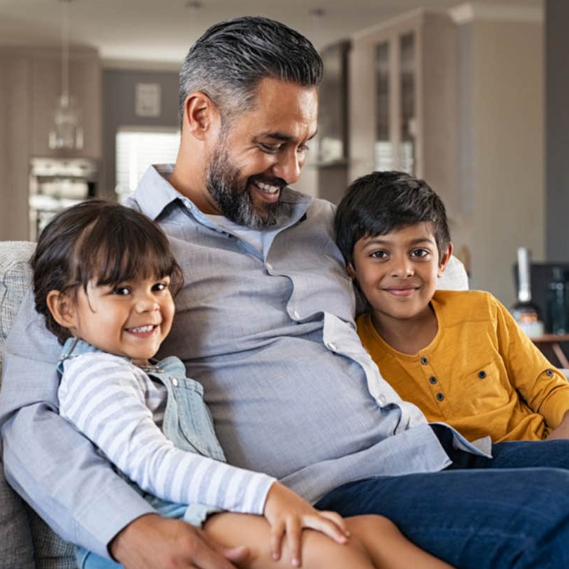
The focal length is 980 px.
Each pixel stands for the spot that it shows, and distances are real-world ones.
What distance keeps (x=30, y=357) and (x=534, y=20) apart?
6.59 m

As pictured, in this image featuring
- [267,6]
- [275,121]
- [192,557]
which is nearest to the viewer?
[192,557]

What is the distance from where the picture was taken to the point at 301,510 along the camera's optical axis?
125cm

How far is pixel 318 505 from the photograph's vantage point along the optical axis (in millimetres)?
1512

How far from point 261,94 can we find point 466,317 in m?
0.58

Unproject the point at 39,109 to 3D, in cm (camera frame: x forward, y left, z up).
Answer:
(854, 212, 152)

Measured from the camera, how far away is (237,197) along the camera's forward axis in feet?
5.96

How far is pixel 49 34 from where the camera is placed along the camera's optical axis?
8.05 metres

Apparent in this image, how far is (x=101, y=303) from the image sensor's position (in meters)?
1.46

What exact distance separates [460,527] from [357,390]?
38 centimetres

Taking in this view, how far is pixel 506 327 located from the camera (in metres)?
1.91

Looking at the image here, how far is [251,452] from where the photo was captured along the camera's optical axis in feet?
5.16

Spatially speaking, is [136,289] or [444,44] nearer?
[136,289]

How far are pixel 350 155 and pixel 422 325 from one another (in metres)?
6.45

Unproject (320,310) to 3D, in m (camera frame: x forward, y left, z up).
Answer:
(1.74, -0.06, -0.05)

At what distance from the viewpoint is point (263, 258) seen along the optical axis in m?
1.81

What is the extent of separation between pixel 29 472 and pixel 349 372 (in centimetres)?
56

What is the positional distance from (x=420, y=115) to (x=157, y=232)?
19.5ft

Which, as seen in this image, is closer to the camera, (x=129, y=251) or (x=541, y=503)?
(x=541, y=503)

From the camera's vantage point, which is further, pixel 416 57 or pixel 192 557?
pixel 416 57

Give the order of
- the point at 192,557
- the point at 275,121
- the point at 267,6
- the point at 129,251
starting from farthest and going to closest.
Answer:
the point at 267,6 → the point at 275,121 → the point at 129,251 → the point at 192,557

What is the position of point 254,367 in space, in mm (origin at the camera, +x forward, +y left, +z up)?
(1637, 50, -138)

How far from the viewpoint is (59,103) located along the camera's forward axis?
25.8 ft
